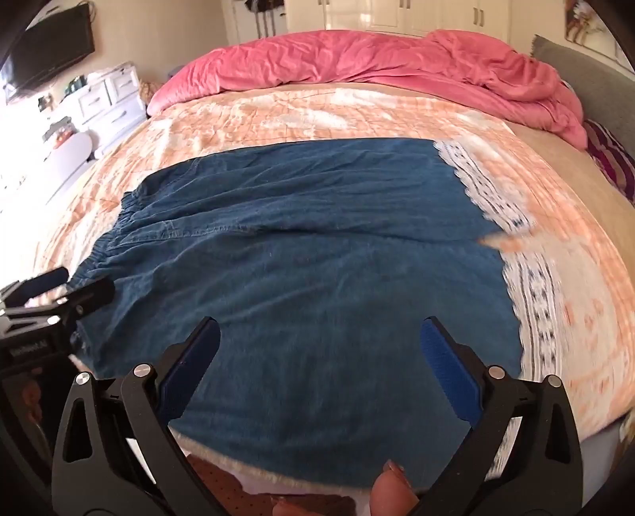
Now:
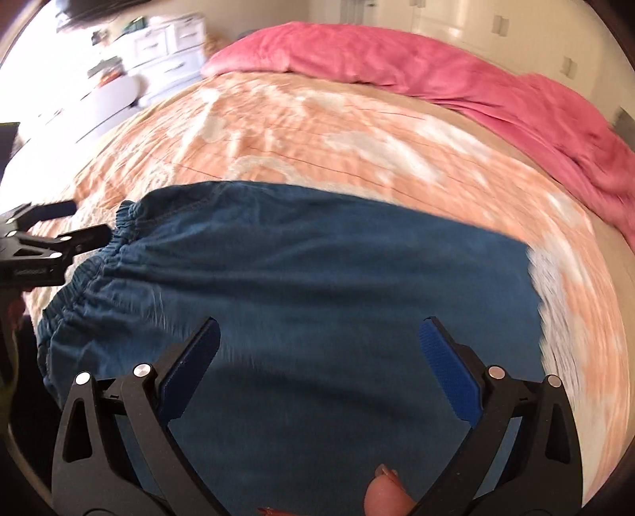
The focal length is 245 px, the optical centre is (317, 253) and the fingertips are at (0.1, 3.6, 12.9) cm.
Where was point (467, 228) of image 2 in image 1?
[376, 141]
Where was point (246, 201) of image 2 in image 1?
[217, 163]
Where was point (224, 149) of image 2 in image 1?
[190, 149]
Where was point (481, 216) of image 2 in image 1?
[389, 134]
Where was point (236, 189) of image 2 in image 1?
[208, 158]
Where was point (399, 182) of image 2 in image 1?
[320, 132]
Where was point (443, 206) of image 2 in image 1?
[356, 136]
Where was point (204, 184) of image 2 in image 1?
[184, 164]
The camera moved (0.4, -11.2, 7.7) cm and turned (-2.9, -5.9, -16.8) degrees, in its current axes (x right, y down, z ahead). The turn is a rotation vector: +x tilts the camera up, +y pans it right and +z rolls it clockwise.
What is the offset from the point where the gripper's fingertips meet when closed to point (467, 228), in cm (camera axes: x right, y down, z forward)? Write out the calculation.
Same point in image 1: (376, 141)
Lens distortion: too large to triangulate
Depth ≈ 21.4 cm
Right of the camera ≈ 15.3 cm
Down from the camera ≈ -2.5 cm
Offset = (right, down, depth) - fingertips = (15.3, -2.5, 21.4) - (0.1, 3.6, 12.9) = (15.2, -6.1, 8.5) cm
Between the fingers? no
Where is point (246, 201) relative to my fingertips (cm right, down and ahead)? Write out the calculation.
Same point in image 1: (217, 163)
Lens distortion: too large to triangulate
Depth ≈ 20.6 cm
Right of the camera ≈ -6.2 cm
Down from the camera ≈ -4.5 cm
Offset = (right, down, depth) - fingertips = (-6.2, -4.5, 20.6) - (0.1, 3.6, 12.9) = (-6.3, -8.1, 7.7) cm
Between the fingers? no
